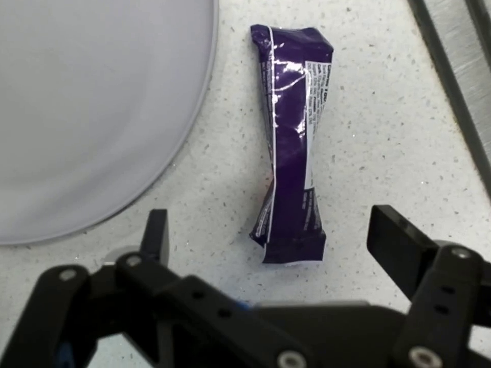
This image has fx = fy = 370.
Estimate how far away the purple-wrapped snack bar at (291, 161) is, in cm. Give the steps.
Actual size ≈ 13.8 cm
Edge pixels: (291, 29), (291, 263)
Apparent size = 263 − 29 = 234 px
Distance = focal length × actual size ÷ apparent size = 370 × 13.8 ÷ 234 = 21.8 cm
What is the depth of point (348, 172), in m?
0.243
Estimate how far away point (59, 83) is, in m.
0.214
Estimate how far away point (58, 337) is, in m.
0.082
